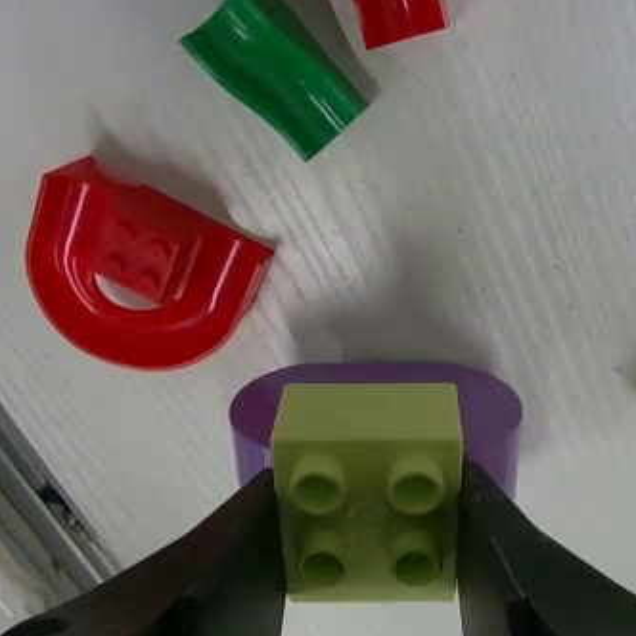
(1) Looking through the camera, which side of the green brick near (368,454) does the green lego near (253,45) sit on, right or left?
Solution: left
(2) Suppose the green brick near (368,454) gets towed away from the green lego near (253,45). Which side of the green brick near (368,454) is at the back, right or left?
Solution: left
